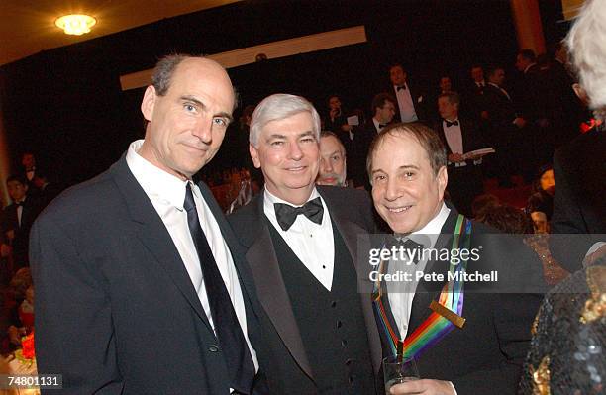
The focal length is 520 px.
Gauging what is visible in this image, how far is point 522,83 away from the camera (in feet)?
26.2

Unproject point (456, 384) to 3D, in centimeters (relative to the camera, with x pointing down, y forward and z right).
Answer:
(65, 182, 54)

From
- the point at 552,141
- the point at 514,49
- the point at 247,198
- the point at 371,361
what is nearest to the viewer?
the point at 371,361

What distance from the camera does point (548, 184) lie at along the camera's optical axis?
15.5 ft

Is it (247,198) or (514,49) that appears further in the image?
(514,49)

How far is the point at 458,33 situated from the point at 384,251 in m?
11.5

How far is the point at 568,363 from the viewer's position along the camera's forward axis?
805mm

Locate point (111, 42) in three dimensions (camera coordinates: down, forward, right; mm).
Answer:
(-3819, 12875, -4706)

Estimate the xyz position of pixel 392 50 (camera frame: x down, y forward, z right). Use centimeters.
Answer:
(-359, 1283, 219)

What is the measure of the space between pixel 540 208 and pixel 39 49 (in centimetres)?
1201

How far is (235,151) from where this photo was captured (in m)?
12.5

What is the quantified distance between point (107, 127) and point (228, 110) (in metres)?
12.2

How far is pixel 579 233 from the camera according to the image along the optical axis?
252 cm

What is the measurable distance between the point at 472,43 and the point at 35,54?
10479 millimetres

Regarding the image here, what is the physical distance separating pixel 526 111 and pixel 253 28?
7.29 m

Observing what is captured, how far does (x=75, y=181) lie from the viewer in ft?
43.1

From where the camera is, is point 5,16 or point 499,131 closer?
point 499,131

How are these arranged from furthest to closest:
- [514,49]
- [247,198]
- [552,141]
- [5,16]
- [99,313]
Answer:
[514,49]
[5,16]
[552,141]
[247,198]
[99,313]

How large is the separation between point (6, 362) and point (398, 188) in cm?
246

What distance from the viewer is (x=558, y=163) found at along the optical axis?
8.61 feet

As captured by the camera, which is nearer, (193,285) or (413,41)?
(193,285)

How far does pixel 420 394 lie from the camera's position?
1.71 m

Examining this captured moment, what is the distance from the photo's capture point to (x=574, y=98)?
22.9 feet
